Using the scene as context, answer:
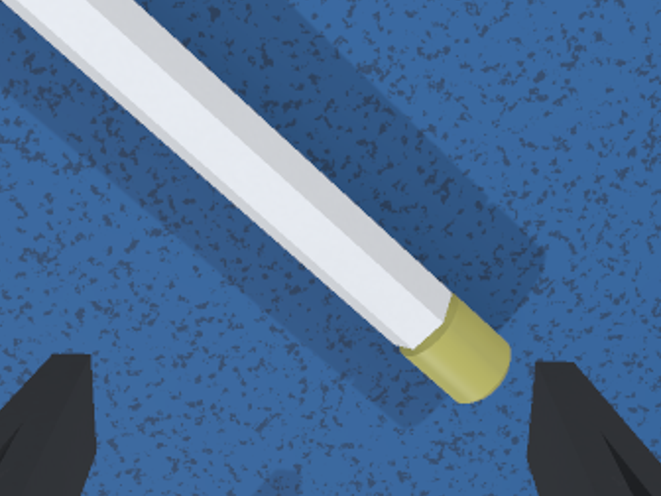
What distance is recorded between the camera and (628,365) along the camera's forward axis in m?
0.140

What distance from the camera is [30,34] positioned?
0.380ft

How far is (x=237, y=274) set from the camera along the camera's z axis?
131mm

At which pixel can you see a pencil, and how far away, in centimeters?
(109, 36), 10.7 centimeters

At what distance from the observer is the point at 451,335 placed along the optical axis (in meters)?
0.125

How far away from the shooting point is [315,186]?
0.118 m

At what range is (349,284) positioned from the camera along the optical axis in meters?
0.121

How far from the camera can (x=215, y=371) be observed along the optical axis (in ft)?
0.448

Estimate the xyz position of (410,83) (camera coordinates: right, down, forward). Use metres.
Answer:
(0.010, -0.021, 0.121)

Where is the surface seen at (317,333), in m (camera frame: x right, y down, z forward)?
(-0.002, 0.012, 0.135)

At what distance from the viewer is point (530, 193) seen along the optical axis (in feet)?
0.420
